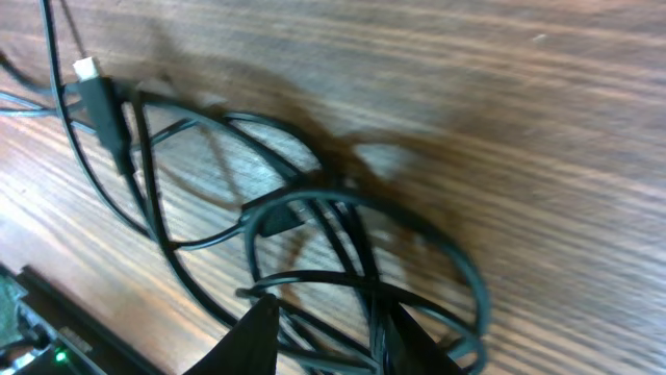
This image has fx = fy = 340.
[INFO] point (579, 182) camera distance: 72 millimetres
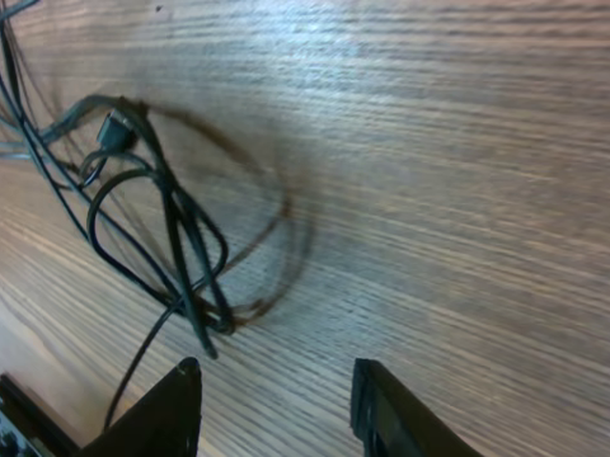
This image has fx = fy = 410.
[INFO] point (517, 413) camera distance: 136 millimetres
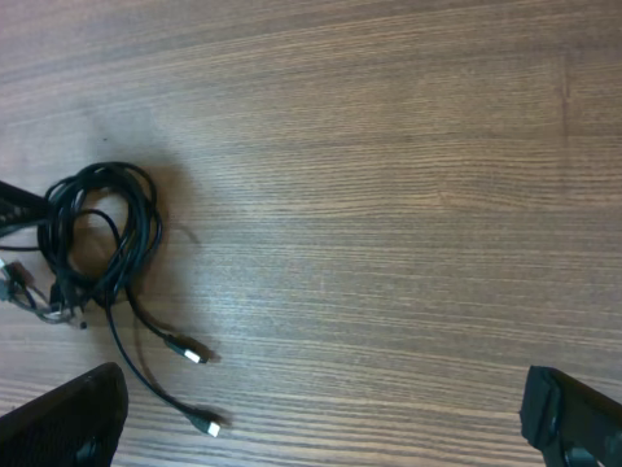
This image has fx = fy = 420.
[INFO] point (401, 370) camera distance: 256 millimetres
